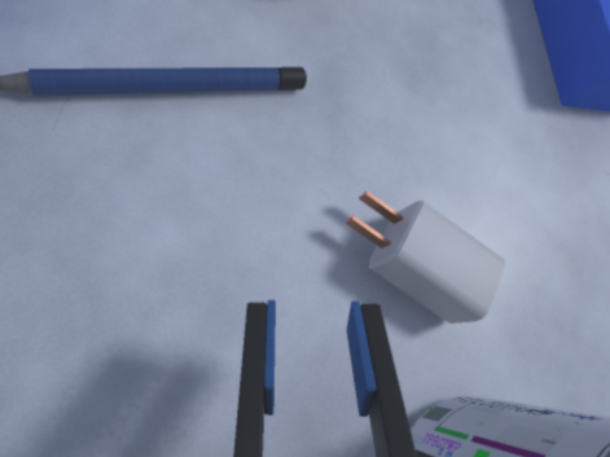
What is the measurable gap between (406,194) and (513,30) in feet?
0.445

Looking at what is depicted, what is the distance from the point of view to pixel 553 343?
196 millimetres

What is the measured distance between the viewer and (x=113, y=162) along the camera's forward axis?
0.493ft

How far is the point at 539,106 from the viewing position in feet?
0.777

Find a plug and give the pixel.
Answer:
[433,260]

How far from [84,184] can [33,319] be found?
0.049m

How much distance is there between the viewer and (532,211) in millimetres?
214

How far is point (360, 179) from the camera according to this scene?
0.607 ft

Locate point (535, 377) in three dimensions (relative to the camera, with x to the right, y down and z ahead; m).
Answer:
(0.099, 0.064, 0.188)

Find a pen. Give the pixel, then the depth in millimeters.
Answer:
[144,80], 154 millimeters

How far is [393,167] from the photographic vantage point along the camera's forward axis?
0.193m

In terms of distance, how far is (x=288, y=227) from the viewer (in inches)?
6.59

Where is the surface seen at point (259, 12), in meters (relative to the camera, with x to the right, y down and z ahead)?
(-0.022, -0.101, 0.192)

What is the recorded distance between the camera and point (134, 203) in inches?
5.86
